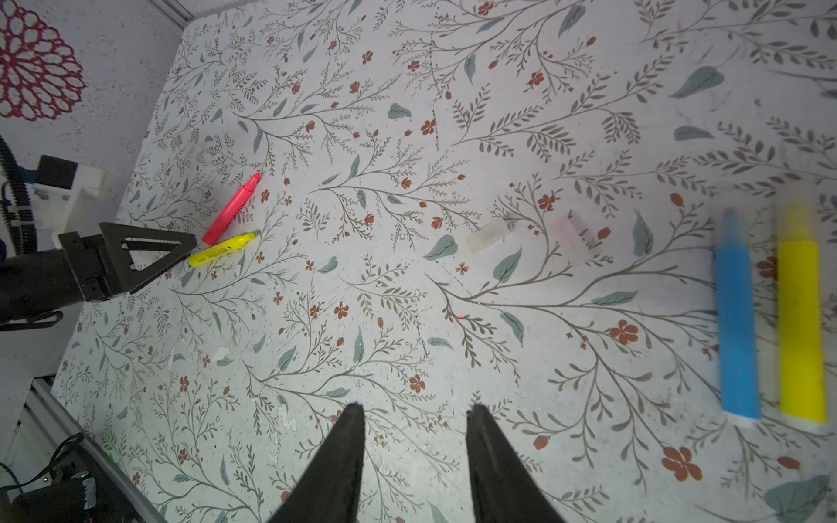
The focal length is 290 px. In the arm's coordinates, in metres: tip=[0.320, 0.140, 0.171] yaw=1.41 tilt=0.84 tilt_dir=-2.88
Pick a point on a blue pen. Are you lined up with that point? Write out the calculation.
Blue pen: at (736, 318)
Where the gripper would land if it went straight down: (495, 374)
Offset right in the image ≈ 0.148 m
Offset up in the image ≈ 0.034 m
Image right, in the arm's axes = (cos(yaw), sin(yaw)) = (cos(1.41), sin(1.41)) = (0.160, 0.987)
Image up, in the arm's axes = (-sin(yaw), cos(yaw)) = (-0.987, 0.160)
Move = offset right × image right + offset up × image up = 0.148 × (0.160, 0.987) + 0.034 × (-0.987, 0.160) = (-0.010, 0.152) m
Target = tip + move = (0.320, 0.140) + (-0.010, 0.152) = (0.310, 0.292) m
Distance to move = √((-0.010)² + 0.152²) = 0.152 m
Lined up (within 0.02 m)? 0.152 ≥ 0.02, so no
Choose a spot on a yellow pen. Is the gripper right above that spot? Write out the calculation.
Yellow pen: at (233, 244)
Where the gripper would land if it went straight down: (495, 374)
Offset right in the image ≈ -0.318 m
Offset up in the image ≈ 0.141 m
Image right, in the arm's axes = (cos(yaw), sin(yaw)) = (cos(1.41), sin(1.41)) = (0.160, 0.987)
Image up, in the arm's axes = (-sin(yaw), cos(yaw)) = (-0.987, 0.160)
Move = offset right × image right + offset up × image up = -0.318 × (0.160, 0.987) + 0.141 × (-0.987, 0.160) = (-0.190, -0.291) m
Target = tip + move = (0.320, 0.140) + (-0.190, -0.291) = (0.130, -0.151) m
Distance to move = √((-0.190)² + (-0.291)²) = 0.348 m
Lined up (within 0.02 m)? 0.348 ≥ 0.02, so no
